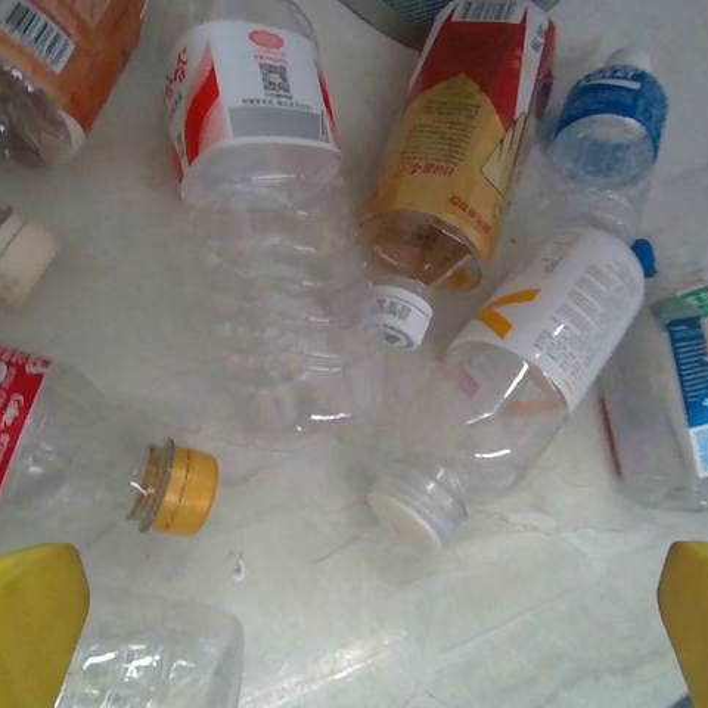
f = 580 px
If this photo were rotated 90 degrees clockwise, would the white cap at pixel (415,511) be above or below the yellow cap at pixel (185,491)? Answer: below
Which way does the yellow cap at pixel (185,491) slide in the picture if it's pulled toward the white cap at pixel (415,511), right or left? Answer: right
